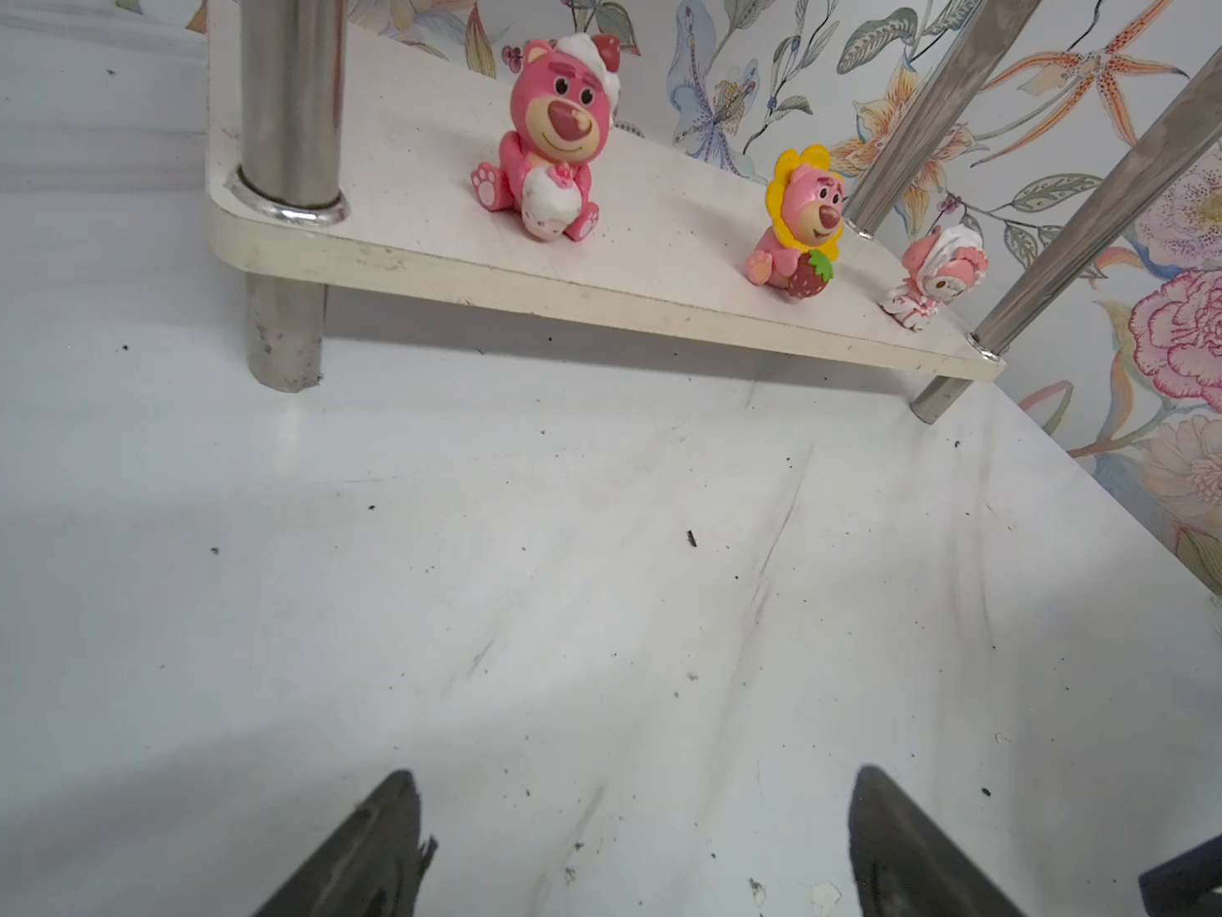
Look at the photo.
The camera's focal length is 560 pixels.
> Looking at the pink-and-white toy located at (947, 264), how wide is it, in centimeters?
4.2
> I want to know how far the pink-and-white toy located at (947, 264) is from the camera. (Unit: centimeters)
34.4
